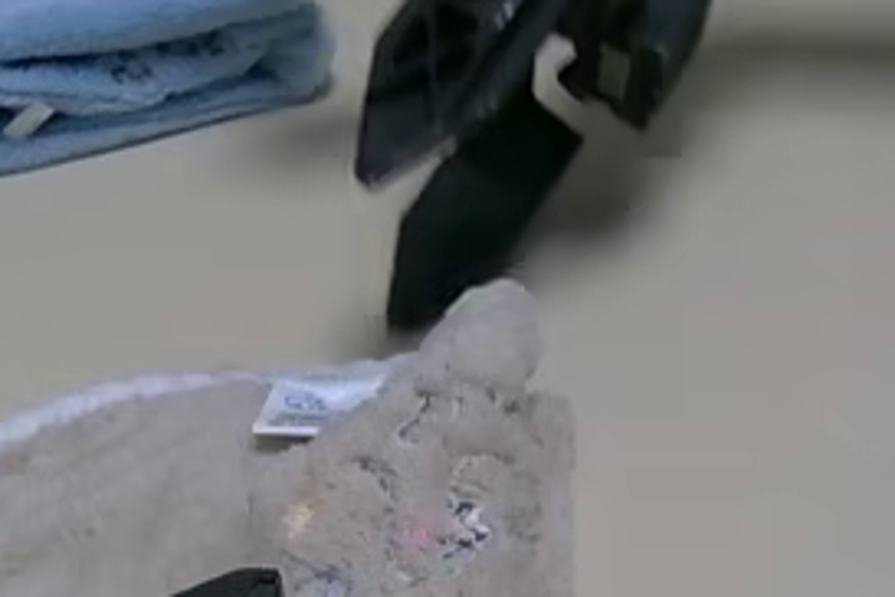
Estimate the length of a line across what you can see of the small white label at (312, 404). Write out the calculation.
True size ≈ 2.4 cm
Edges: (264, 412), (371, 396)
Size in pixels = √((371 - 264)² + (412 - 396)²) = 108 px
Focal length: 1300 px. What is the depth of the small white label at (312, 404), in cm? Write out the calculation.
Depth = focal length × true size / size in pixels = 1300 × 2.4 / 108 = 28.9 cm
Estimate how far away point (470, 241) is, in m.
0.34
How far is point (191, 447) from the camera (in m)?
0.28
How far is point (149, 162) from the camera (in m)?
0.44
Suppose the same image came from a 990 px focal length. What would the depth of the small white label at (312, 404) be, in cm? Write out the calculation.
Depth = focal length × true size / size in pixels = 990 × 2.4 / 108 = 22.0 cm
